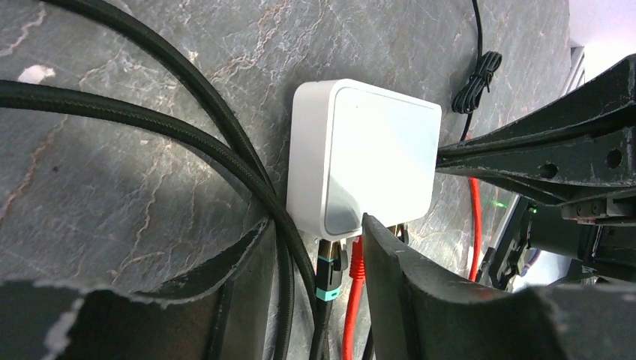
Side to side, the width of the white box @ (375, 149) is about 7cm.
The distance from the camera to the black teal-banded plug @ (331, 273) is 15cm.
